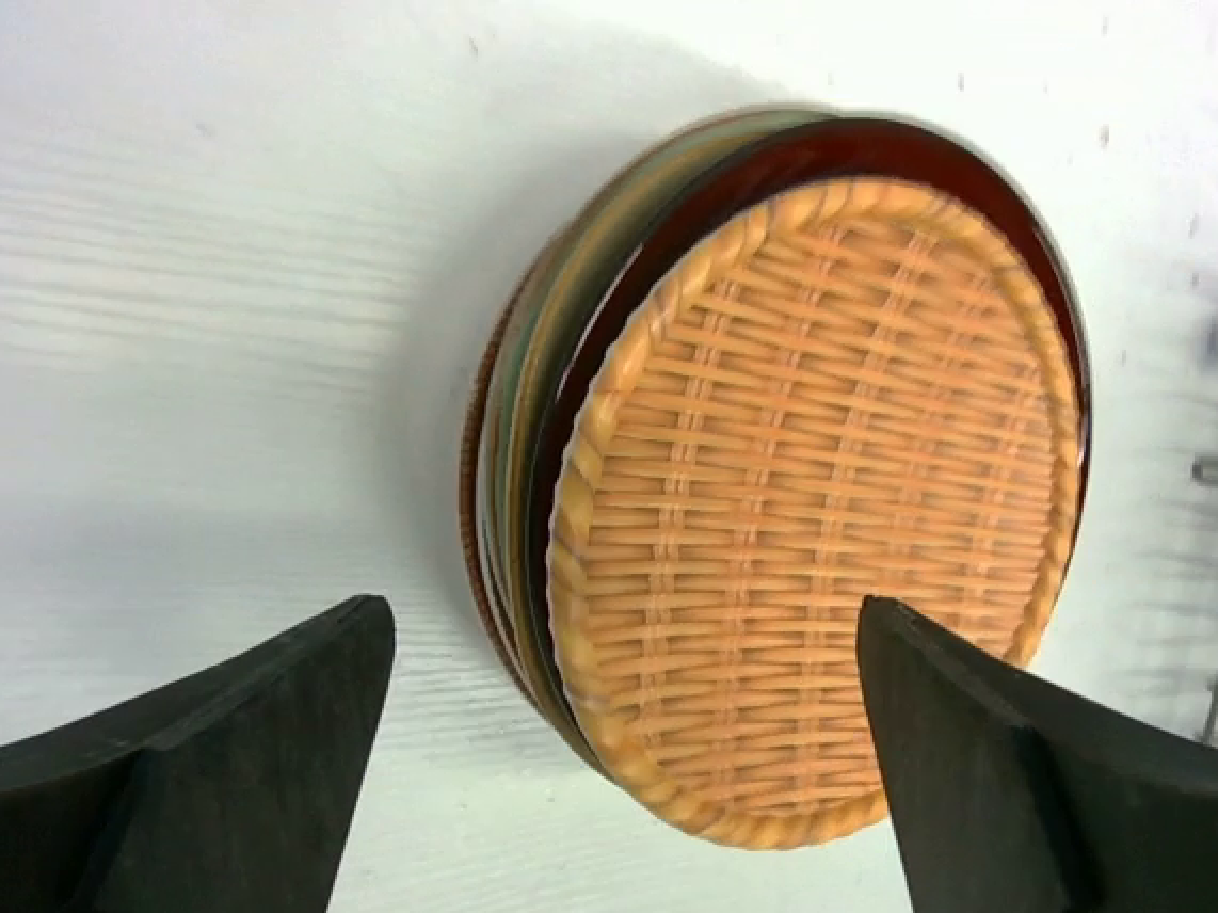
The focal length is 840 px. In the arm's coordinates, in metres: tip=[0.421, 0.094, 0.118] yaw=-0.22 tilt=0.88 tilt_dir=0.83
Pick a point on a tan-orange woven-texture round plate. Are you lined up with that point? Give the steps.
Tan-orange woven-texture round plate: at (820, 502)
Where the gripper would land if lowered vertically: (516, 567)
Gap right in the picture ≈ 0.077 m
Gap up in the picture ≈ 0.011 m
Picture right, in the arm's axes = (cos(yaw), sin(yaw)) = (cos(-0.22), sin(-0.22)) = (0.976, -0.218)
Picture up, in the arm's axes = (-sin(yaw), cos(yaw)) = (0.218, 0.976)
Move = gap right · picture right + gap up · picture up = 0.077 · (0.976, -0.218) + 0.011 · (0.218, 0.976) = (0.078, -0.006) m
New position = tip + move = (0.421, 0.094) + (0.078, -0.006) = (0.499, 0.088) m
Distance to move = √(0.078² + (-0.006)²) = 0.078 m
Lined up (within 0.02 m)? 0.078 ≥ 0.02, so no
